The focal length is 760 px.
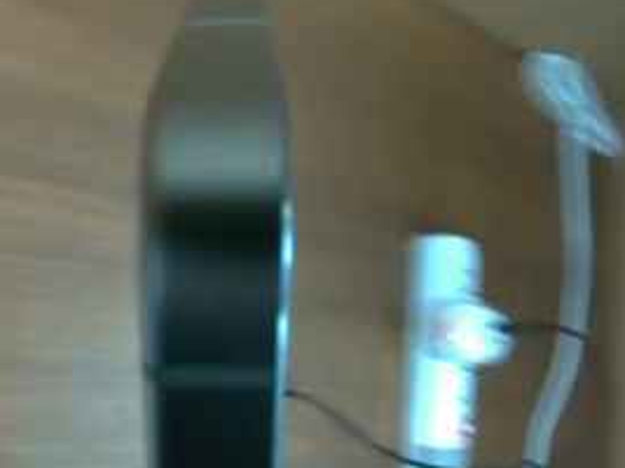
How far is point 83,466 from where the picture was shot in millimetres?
401

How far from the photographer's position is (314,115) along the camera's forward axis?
22.39 inches

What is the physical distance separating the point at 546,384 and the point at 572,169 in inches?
9.75

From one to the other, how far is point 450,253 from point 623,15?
0.987ft

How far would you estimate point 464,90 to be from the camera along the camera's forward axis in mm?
730

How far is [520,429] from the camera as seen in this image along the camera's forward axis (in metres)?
0.769

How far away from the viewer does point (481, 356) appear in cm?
61.6

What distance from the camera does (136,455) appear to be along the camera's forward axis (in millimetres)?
428

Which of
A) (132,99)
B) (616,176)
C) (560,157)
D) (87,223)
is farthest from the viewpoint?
(616,176)

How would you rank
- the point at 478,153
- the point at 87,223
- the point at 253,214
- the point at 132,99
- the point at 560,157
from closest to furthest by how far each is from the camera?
the point at 253,214
the point at 87,223
the point at 132,99
the point at 478,153
the point at 560,157

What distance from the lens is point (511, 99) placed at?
0.800 meters

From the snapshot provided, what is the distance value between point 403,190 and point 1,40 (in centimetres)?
36.1

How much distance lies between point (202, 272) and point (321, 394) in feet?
1.693

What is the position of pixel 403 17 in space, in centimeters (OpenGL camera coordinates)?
(7.5, 18.3, -66.4)

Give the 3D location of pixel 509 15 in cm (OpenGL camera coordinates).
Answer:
(18.3, 20.6, -75.0)

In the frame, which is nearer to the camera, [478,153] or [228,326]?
[228,326]

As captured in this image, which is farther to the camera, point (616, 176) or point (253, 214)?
point (616, 176)

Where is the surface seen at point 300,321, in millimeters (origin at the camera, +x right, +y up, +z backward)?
(-10, -63, -542)

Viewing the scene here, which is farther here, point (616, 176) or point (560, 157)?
point (616, 176)

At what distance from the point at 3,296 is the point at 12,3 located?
6.11 inches

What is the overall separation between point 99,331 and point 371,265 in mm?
254

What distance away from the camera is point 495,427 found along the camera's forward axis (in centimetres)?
73.4

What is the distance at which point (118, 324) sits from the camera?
0.426 metres
